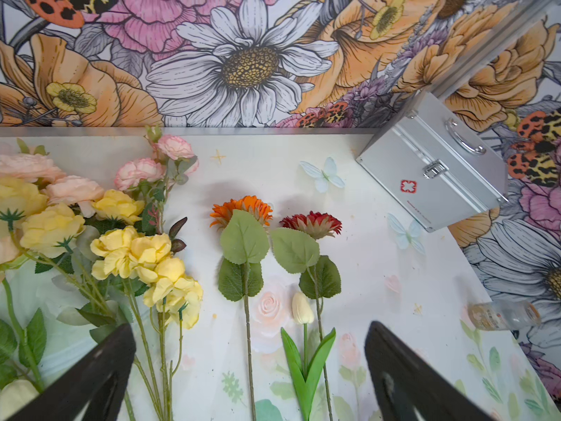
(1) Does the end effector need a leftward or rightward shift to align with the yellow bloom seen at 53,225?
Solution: Left.
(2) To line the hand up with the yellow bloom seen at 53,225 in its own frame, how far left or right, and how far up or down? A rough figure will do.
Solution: 21 cm to the left and 4 cm down.
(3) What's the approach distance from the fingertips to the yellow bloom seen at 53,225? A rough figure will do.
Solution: About 15 cm.
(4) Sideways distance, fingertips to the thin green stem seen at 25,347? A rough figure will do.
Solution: 24 cm to the left.
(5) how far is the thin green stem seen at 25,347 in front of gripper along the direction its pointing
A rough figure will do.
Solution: About 10 cm.
